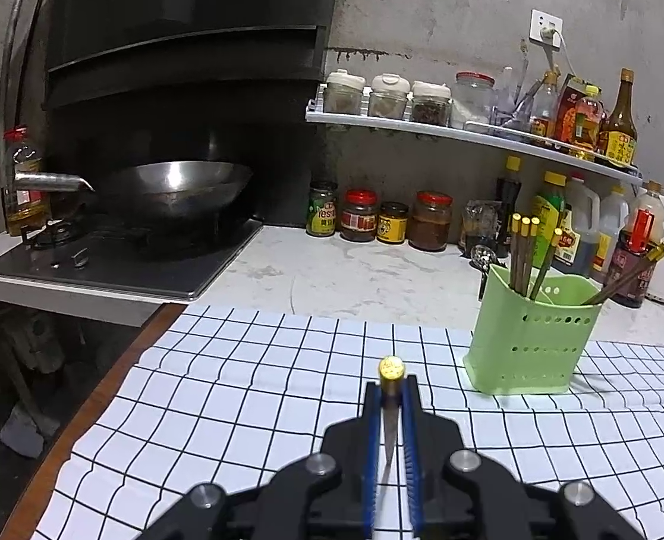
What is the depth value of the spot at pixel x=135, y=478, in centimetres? Close to 24.9 centimetres.
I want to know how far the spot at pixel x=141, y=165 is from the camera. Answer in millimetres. That's 812 millimetres.
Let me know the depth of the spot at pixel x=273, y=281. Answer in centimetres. Somewhere near 64.3 centimetres.
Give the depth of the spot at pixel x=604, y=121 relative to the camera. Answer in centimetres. Maybe 65.2 centimetres.
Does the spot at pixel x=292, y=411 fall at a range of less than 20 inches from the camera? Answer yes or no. Yes.
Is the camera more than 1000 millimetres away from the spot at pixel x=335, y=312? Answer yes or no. No.
